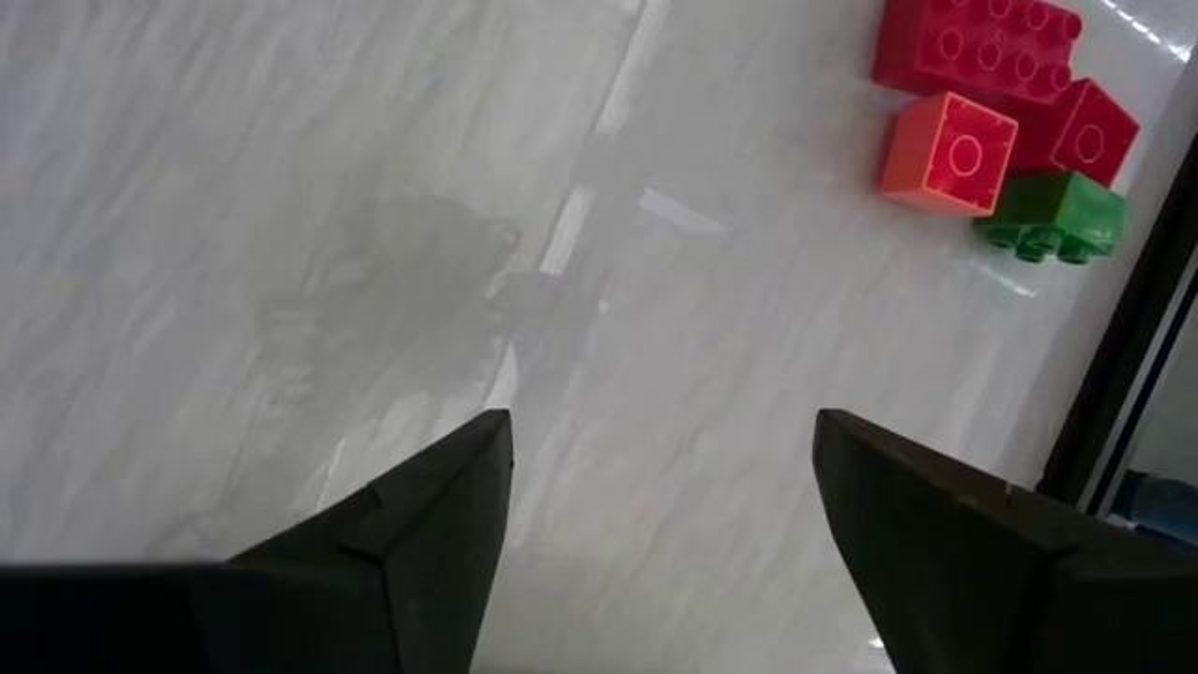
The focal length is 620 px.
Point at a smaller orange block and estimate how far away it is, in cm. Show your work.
Position in the image: (955, 137)
Opposite edges: (893, 138), (1003, 170)
Size in pixels = sqrt((1003 - 893)^2 + (170 - 138)^2) = 115 px
Actual size: about 3.8 cm
Depth = focal length * actual size / size in pixels = 620 * 3.8 / 115 = 20.5 cm
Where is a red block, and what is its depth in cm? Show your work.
Position in the image: (983, 49)
Opposite edges: (876, 54), (1069, 54)
Size in pixels = 1069 - 876 = 193 px
Actual size: about 6.6 cm
Depth = focal length * actual size / size in pixels = 620 * 6.6 / 193 = 21.2 cm
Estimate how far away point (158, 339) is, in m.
0.160
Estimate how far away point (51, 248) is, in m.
0.150
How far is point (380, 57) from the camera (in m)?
0.166
